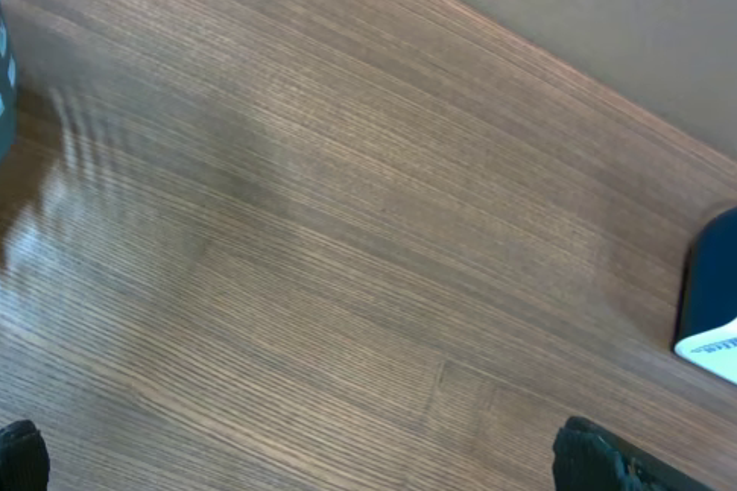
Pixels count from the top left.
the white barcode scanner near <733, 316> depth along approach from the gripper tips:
19.8 cm
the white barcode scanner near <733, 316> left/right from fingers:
right 27.5 cm
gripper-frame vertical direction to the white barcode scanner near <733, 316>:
down
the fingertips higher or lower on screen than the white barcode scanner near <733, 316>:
lower
